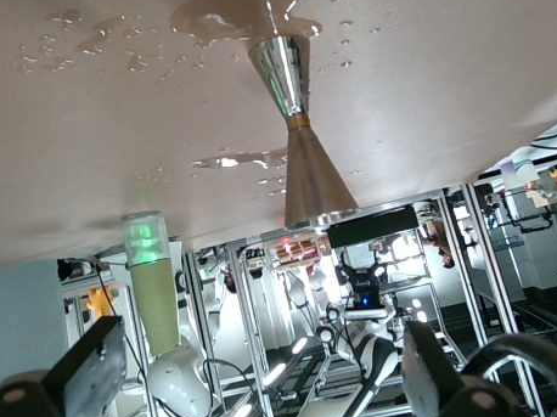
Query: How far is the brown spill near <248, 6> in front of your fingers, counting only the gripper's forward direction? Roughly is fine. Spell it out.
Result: Four inches.
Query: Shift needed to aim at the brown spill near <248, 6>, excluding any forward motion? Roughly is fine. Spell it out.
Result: One inch to the left; five inches up.
